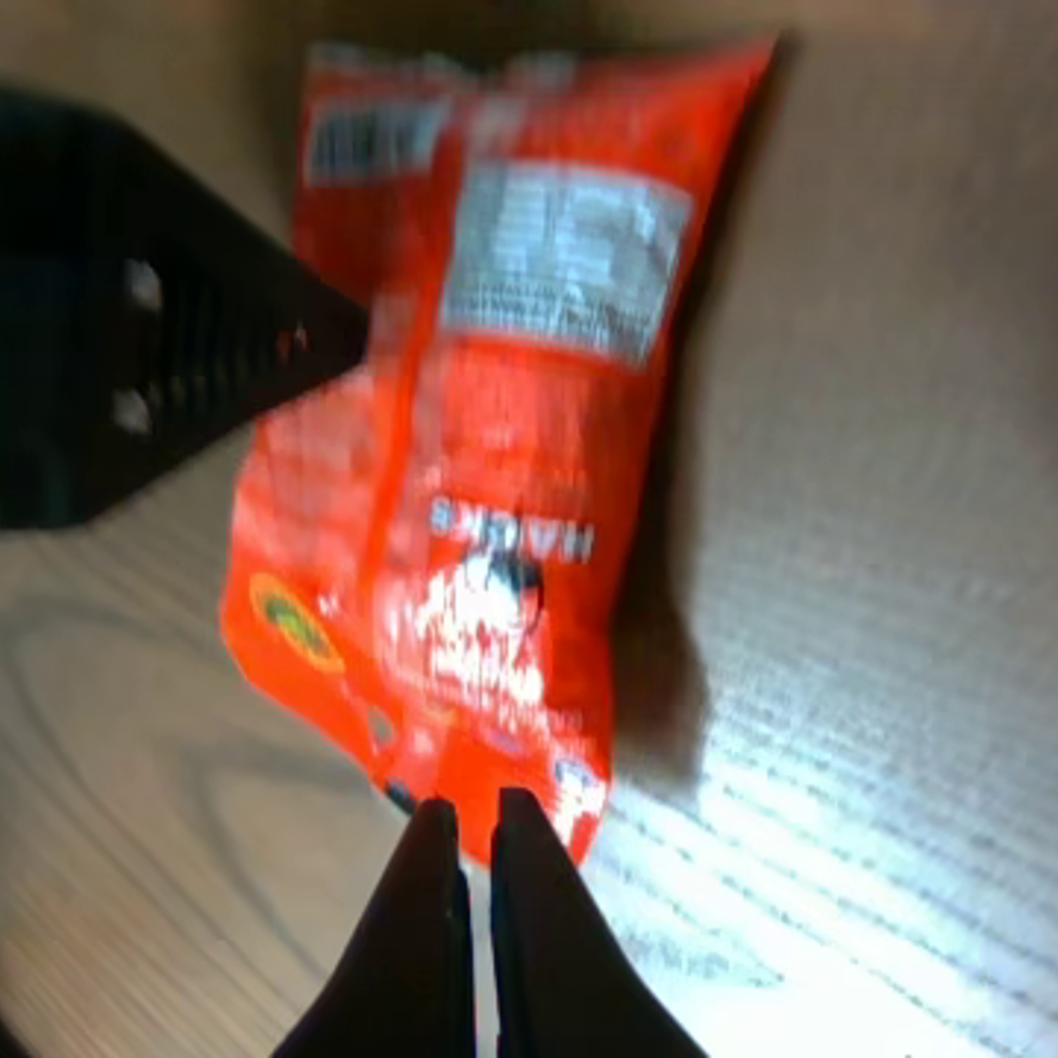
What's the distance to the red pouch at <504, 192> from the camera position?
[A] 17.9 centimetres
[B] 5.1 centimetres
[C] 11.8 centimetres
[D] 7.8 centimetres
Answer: A
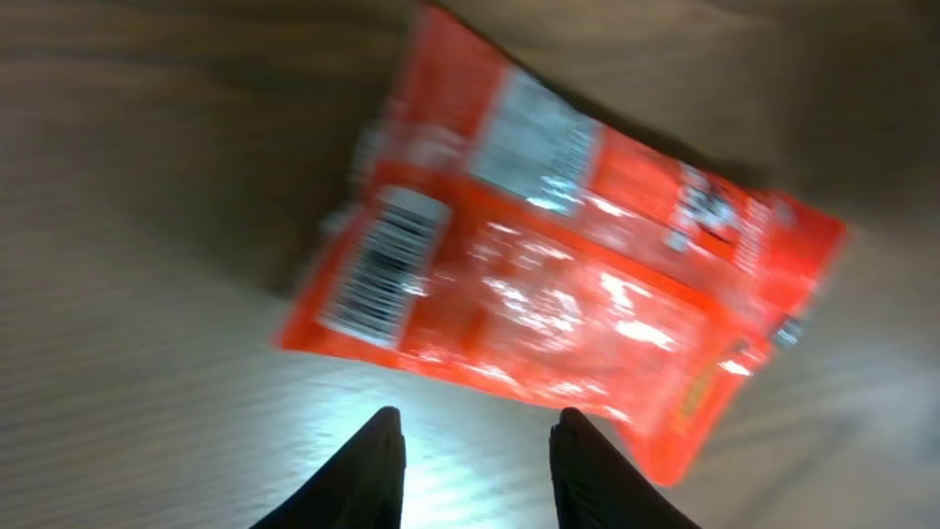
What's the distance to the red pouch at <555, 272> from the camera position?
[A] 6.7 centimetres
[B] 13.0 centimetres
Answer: B
